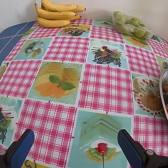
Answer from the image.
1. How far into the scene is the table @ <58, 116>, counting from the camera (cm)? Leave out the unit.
19.8
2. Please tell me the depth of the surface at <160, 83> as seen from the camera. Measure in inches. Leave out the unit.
8.5
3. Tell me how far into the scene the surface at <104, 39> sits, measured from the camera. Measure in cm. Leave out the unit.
34.2
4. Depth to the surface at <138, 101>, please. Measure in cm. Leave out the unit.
22.2
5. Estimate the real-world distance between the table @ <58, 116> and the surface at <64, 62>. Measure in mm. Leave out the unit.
149
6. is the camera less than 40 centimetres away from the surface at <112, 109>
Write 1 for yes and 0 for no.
1
